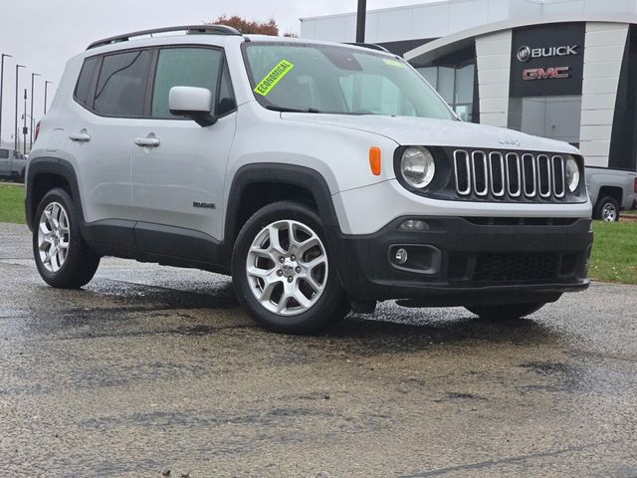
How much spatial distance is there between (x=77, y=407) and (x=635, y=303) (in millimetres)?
5395

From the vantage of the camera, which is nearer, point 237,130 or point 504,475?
point 504,475

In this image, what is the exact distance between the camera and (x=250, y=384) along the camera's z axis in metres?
4.91

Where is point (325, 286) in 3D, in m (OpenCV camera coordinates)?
(0.04, 0.27, 6.13)

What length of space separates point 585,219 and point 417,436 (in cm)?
300

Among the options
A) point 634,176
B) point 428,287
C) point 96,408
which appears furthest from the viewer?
point 634,176

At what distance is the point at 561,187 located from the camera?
260 inches

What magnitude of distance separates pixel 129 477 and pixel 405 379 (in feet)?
6.49

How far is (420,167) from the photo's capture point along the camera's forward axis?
5992 mm

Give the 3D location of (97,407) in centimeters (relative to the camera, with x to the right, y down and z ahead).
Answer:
(-91, 69, 438)

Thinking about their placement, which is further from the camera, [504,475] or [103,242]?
[103,242]

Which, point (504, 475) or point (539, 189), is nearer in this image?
point (504, 475)

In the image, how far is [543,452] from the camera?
12.8ft

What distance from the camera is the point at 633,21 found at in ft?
130

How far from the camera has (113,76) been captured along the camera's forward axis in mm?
8102

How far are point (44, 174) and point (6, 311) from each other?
78.4 inches

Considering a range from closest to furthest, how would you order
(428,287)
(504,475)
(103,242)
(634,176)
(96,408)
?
1. (504,475)
2. (96,408)
3. (428,287)
4. (103,242)
5. (634,176)

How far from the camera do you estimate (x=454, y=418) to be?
14.5 feet

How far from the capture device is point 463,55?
155 ft

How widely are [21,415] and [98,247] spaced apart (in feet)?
12.4

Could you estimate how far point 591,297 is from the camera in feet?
29.0

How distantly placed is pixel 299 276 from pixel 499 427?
2239mm

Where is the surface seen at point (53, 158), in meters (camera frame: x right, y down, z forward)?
(-2.07, -0.62, 8.34)
